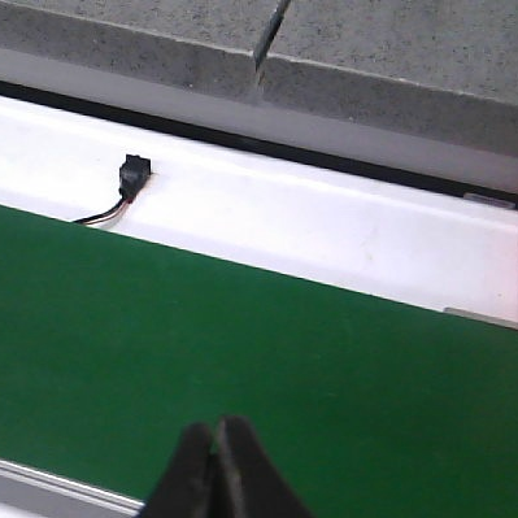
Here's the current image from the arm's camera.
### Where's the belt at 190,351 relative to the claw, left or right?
Left.

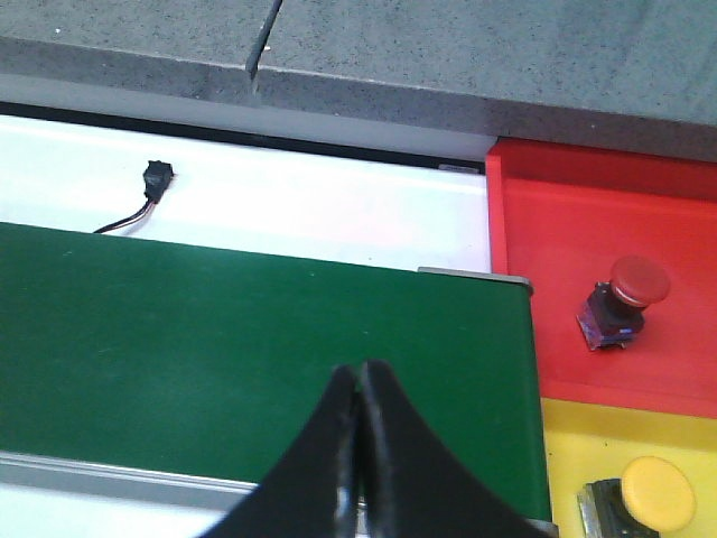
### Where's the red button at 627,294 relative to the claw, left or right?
Right.

